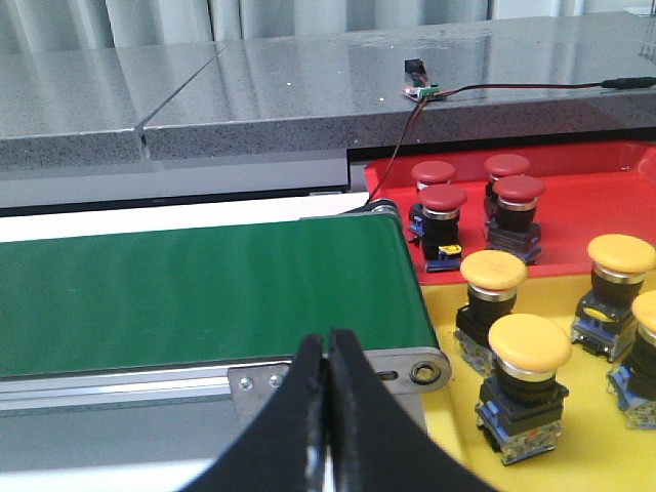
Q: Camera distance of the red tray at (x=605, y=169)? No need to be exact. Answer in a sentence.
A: In camera coordinates, the red tray at (x=605, y=169) has a depth of 575 millimetres.
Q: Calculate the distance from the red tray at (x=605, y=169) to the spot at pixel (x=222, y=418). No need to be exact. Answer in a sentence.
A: The distance of the red tray at (x=605, y=169) from the spot at pixel (x=222, y=418) is about 496 millimetres.
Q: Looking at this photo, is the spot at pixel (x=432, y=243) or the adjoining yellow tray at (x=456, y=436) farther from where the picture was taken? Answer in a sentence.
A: Comparing the adjoining yellow tray at (x=456, y=436) and the spot at pixel (x=432, y=243), the more distant object is the spot at pixel (x=432, y=243).
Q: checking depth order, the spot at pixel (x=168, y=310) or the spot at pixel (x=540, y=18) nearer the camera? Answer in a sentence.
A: Of the spot at pixel (x=168, y=310) and the spot at pixel (x=540, y=18), the one in front from the camera's view is the spot at pixel (x=168, y=310).
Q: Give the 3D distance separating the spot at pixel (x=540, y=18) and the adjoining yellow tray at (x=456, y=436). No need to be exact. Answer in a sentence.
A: The direct distance between the spot at pixel (x=540, y=18) and the adjoining yellow tray at (x=456, y=436) works out to 1015 millimetres.
